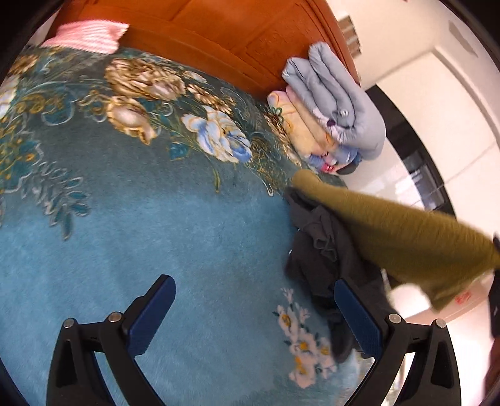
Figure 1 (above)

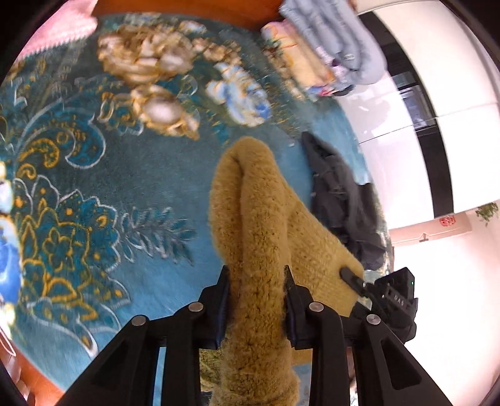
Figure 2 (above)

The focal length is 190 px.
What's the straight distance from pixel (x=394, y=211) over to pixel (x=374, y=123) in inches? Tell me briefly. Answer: Somewhere around 34.8 inches.
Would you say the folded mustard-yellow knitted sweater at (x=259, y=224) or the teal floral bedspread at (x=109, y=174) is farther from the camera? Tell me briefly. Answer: That would be the teal floral bedspread.
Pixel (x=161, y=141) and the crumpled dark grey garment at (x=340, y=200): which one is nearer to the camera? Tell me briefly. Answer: Going with pixel (x=161, y=141).
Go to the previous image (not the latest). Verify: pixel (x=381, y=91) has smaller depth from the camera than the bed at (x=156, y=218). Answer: no
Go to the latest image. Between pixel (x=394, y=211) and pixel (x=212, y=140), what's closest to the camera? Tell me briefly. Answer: Pixel (x=212, y=140) is closer to the camera.
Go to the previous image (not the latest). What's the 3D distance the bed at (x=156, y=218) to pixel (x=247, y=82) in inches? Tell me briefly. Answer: That's roughly 29.6 inches.
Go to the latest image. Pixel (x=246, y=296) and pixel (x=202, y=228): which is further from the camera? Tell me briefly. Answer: Pixel (x=202, y=228), I'd say.
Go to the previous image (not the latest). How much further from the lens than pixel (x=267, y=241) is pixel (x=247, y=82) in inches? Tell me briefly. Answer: It's 12.8 inches deeper.
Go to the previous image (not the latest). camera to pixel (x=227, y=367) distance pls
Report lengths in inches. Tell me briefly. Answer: 6.8 inches or so.
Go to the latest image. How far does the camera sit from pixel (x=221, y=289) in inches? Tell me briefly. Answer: I'd say 3.6 inches.
